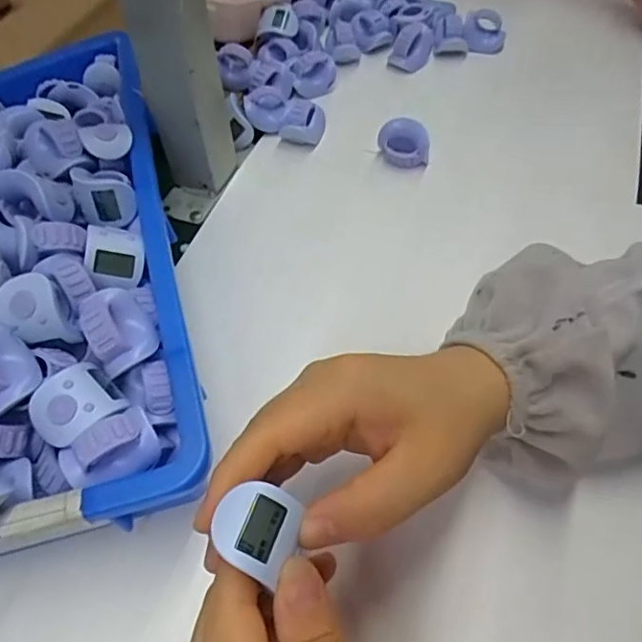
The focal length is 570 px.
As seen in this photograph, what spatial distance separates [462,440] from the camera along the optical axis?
22.1cm

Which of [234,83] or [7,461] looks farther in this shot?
[234,83]

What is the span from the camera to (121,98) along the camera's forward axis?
397 millimetres

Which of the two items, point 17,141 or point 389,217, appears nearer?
point 17,141

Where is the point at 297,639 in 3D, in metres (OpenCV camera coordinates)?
(-0.008, 0.105, 0.188)

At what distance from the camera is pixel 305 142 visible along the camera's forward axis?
1.514ft

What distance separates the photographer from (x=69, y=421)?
0.828ft

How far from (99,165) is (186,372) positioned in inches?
6.53

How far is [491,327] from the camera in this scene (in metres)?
0.269

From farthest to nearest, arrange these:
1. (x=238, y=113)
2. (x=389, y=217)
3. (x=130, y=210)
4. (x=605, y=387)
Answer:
(x=389, y=217), (x=238, y=113), (x=130, y=210), (x=605, y=387)

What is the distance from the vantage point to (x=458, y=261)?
27.14 inches

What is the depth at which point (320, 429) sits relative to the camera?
0.703 ft

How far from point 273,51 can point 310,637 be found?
47.8 centimetres

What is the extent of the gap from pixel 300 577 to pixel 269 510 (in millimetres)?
25

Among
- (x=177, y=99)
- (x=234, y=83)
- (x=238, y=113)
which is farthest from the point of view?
(x=234, y=83)

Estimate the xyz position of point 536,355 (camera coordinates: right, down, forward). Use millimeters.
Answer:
(91, 15, 245)

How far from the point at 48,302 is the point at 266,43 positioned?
0.360 metres

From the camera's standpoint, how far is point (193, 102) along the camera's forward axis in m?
0.376

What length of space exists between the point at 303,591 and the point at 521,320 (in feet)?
0.505

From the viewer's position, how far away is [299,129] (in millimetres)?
453

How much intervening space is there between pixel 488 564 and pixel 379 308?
1.598ft

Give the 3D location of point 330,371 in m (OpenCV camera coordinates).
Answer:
(0.004, 0.020, 0.225)
